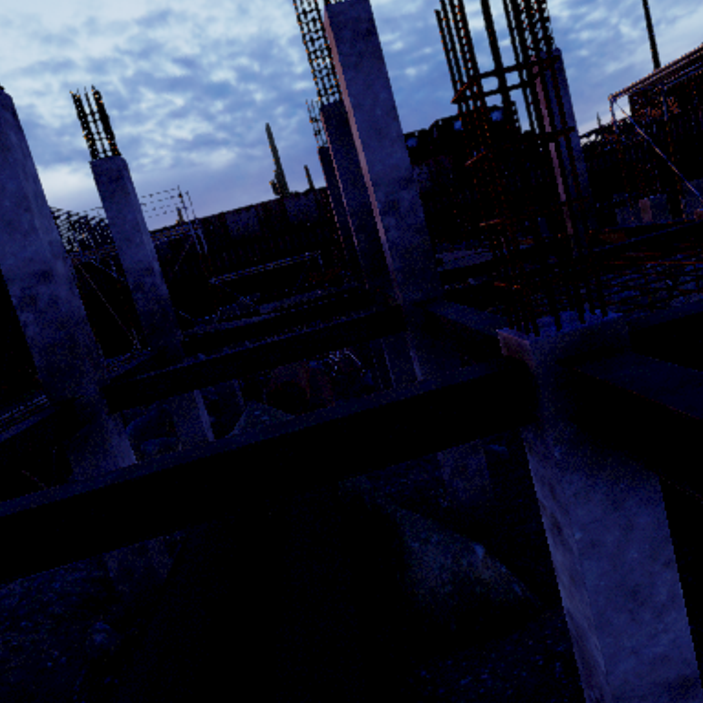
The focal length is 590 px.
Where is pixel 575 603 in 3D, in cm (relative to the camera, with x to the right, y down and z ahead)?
(153, 170, 395)

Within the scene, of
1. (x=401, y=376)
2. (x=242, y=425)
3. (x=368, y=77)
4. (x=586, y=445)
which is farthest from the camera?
(x=401, y=376)

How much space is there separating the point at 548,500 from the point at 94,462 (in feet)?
21.7

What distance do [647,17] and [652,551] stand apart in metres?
32.7

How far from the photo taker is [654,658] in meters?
3.73

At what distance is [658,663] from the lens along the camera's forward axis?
374cm

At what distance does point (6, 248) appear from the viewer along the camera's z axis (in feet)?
25.8

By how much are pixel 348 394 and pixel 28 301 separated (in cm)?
1758

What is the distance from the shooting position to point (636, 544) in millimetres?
3603

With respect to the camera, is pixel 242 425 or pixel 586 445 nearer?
pixel 586 445

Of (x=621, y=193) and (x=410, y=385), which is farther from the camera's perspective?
(x=621, y=193)

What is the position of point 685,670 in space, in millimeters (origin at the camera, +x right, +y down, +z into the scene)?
(2177, 2066, 3760)

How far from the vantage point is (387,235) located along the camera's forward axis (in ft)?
26.7

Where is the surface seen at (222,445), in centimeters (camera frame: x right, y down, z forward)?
(-77, 56, 361)

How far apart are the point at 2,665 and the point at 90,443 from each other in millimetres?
3376

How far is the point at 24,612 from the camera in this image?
1023 centimetres

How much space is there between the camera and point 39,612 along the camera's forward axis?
1009cm

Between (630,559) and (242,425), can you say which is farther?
(242,425)

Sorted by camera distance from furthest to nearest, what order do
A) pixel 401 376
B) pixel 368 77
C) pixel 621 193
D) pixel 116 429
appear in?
pixel 621 193 → pixel 401 376 → pixel 116 429 → pixel 368 77

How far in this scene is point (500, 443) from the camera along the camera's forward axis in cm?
1419

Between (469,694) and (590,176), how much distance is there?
42.1 meters

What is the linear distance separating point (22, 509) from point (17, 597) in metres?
8.82

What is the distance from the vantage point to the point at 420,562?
8.49m
